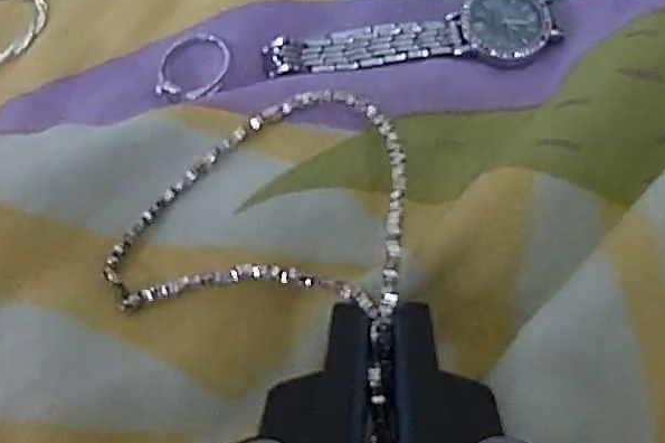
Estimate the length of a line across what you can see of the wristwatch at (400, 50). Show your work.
Actual span ≈ 6.2 cm
Endpoints: (316, 72), (552, 12)
Apparent span = √((552 − 316)² + (72 − 12)²) = 244 px
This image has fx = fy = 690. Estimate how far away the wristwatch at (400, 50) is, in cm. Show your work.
Depth = focal length × actual span / apparent span = 690 × 6.2 / 244 = 17.5 cm
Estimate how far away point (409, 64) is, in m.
0.17
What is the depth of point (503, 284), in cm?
11.9
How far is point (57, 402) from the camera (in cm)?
11.6
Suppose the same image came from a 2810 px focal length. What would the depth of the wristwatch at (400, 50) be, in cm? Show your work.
Depth = focal length × actual span / apparent span = 2810 × 6.2 / 244 = 71.4 cm
